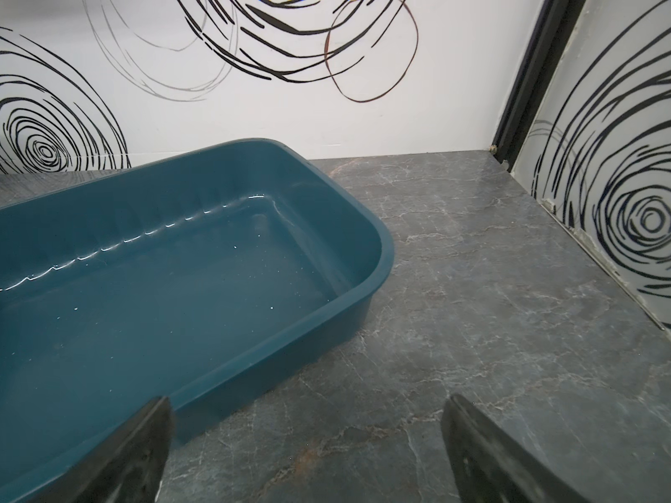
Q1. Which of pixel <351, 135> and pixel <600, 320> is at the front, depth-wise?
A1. Pixel <600, 320> is closest.

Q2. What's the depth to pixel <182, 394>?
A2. Depth: 4.5 inches.

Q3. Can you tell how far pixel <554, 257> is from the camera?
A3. About 11.0 inches.

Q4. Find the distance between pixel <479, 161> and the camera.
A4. I'd say 16.2 inches.

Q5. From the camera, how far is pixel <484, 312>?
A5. Roughly 9.2 inches from the viewpoint.

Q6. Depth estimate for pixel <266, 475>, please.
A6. I'd say 6.0 inches.

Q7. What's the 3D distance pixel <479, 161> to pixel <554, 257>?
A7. The distance is about 7.1 inches.

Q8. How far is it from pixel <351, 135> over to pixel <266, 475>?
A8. It comes to 16.4 inches.

